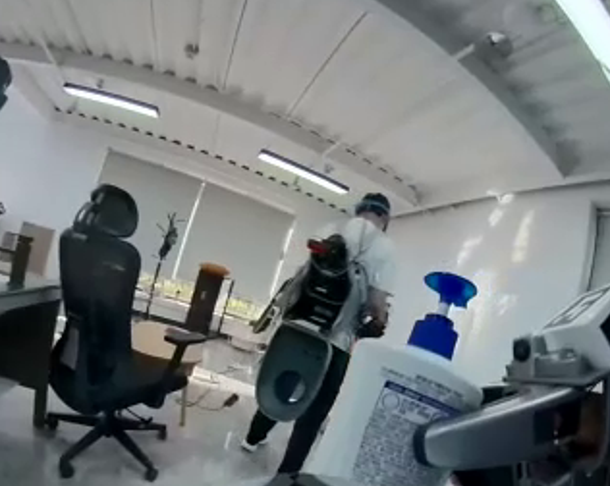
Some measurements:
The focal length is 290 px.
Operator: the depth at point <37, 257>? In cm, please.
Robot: Approximately 333.8 cm.
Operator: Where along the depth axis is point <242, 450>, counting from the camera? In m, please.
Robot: Point <242, 450> sits about 1.450 m away.
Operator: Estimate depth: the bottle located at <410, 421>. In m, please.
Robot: Its depth is about 0.131 m.
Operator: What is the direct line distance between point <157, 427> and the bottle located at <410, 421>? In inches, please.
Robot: Roughly 65.8 in in a straight line.
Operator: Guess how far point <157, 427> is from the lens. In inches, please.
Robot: I'd estimate 49.4 in.
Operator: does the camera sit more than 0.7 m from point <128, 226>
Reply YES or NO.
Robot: YES
